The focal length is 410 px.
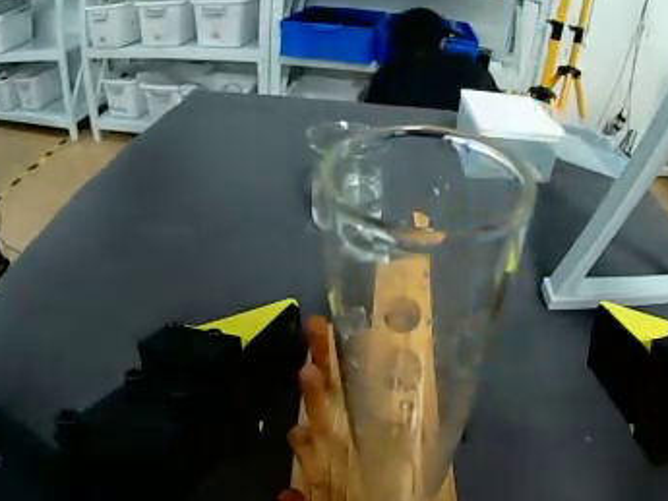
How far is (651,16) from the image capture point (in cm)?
154.2

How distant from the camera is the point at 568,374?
23.6 centimetres

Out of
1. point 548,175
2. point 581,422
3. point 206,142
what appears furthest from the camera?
point 206,142

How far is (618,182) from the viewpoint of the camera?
221 mm

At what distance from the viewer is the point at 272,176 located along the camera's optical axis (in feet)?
1.433

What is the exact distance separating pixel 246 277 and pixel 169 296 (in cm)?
6.6

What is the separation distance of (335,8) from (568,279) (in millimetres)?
2051

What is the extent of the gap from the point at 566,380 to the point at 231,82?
2053 mm

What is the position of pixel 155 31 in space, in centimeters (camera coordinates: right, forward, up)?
(-95.9, 169.0, 98.2)

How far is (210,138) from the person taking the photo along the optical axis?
1.645 feet

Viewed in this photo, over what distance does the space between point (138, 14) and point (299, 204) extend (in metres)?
2.037

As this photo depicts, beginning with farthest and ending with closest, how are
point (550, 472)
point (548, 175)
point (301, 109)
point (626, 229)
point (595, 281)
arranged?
point (301, 109) → point (548, 175) → point (626, 229) → point (595, 281) → point (550, 472)

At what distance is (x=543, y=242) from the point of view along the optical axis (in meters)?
0.346

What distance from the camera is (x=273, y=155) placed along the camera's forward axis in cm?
47.3

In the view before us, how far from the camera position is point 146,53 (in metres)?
1.740

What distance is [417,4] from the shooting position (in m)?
1.847

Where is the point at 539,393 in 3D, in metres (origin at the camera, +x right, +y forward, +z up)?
(0.123, 0.229, -0.099)

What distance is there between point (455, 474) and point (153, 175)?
0.408m

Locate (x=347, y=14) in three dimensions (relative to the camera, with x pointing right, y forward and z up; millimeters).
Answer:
(16, 1870, 1203)

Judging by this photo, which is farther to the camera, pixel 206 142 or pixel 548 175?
pixel 206 142

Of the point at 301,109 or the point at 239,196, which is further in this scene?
the point at 301,109

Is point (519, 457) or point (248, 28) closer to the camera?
point (519, 457)

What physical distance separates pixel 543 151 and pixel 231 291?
0.354 meters
